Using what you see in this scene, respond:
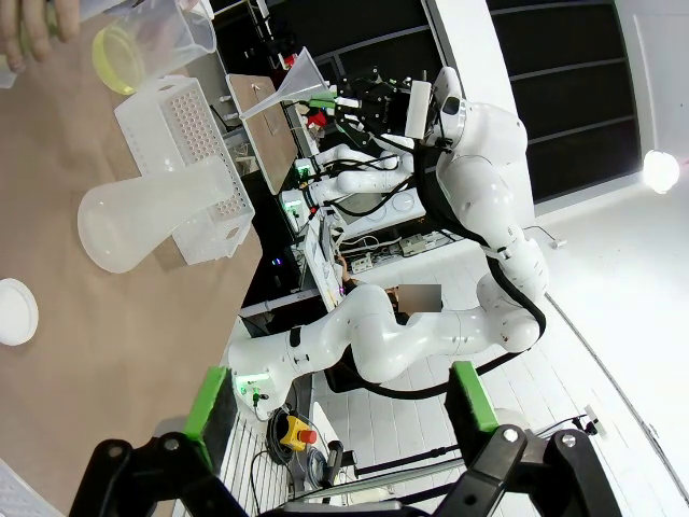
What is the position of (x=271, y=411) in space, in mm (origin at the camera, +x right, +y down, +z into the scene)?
(-178, 367, 923)

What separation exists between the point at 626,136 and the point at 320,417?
5.55 m

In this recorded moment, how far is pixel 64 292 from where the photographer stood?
30.7 cm

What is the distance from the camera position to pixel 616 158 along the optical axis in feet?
14.40

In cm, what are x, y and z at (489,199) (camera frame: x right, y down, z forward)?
(22.0, -9.9, 55.3)

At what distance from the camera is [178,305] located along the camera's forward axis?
513mm

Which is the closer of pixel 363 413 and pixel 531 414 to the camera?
pixel 531 414

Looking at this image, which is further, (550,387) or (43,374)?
(550,387)

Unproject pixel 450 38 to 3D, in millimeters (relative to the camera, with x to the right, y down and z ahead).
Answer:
(1167, -2457, 3614)

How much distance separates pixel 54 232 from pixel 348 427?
3146 millimetres

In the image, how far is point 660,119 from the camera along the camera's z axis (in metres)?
3.80

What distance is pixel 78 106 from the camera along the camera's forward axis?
381 millimetres

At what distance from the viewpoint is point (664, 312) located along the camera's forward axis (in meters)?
2.65

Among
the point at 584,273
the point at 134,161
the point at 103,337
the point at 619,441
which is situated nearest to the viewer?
the point at 103,337

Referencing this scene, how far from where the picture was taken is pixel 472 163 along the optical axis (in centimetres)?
56.5

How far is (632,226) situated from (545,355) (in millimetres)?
2346

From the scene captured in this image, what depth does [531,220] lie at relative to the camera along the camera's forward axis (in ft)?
15.15

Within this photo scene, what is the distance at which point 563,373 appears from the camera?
8.924 ft

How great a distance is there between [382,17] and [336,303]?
336.5 centimetres

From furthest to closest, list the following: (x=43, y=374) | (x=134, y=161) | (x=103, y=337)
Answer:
(x=134, y=161) → (x=103, y=337) → (x=43, y=374)

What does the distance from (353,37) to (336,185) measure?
2933 millimetres

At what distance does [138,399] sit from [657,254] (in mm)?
4647

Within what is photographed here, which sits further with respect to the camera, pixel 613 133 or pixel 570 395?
pixel 613 133
